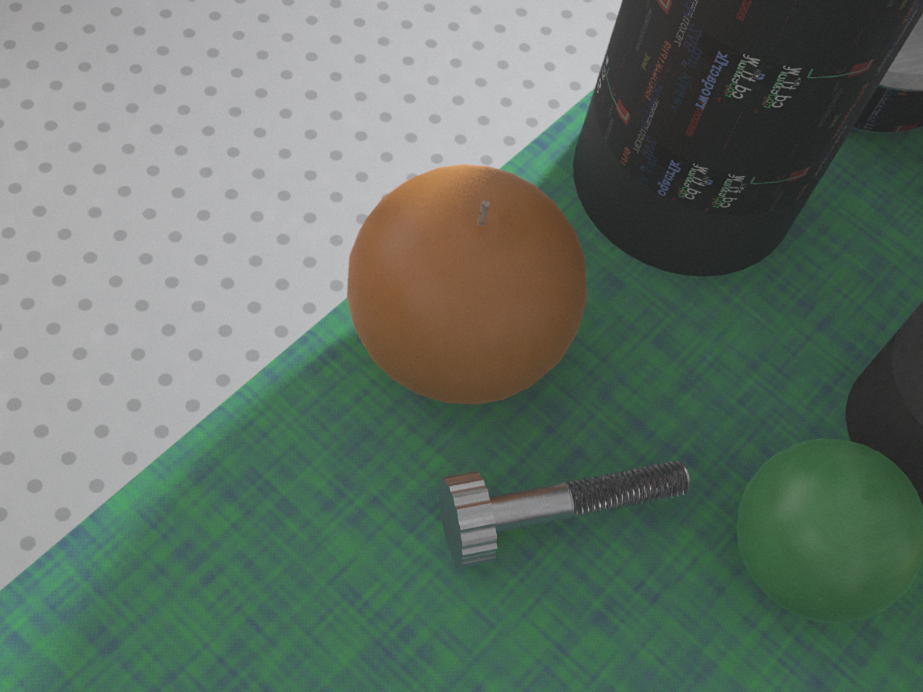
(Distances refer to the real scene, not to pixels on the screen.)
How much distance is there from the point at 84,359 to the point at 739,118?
46.90 inches

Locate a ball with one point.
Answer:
[831, 530]

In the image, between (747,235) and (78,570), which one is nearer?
(78,570)

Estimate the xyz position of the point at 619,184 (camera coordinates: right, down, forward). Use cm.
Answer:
(5.6, -5.7, 44.6)

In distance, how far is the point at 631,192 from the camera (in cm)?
44.3

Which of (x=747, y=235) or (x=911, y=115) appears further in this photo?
(x=911, y=115)

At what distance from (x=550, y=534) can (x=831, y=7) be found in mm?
183

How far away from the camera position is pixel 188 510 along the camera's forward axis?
0.402 metres

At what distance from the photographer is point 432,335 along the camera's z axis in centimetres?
37.8

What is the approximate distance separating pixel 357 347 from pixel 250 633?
0.344ft

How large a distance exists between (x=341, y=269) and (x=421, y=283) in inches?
46.87

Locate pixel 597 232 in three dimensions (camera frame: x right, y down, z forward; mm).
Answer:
(51, -42, 472)

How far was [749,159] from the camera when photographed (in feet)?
1.331

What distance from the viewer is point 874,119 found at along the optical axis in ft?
1.635

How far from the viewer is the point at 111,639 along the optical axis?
38.0 cm

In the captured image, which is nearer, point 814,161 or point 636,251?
point 814,161

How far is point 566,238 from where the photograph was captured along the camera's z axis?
0.394 metres

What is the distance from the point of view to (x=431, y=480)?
416 mm
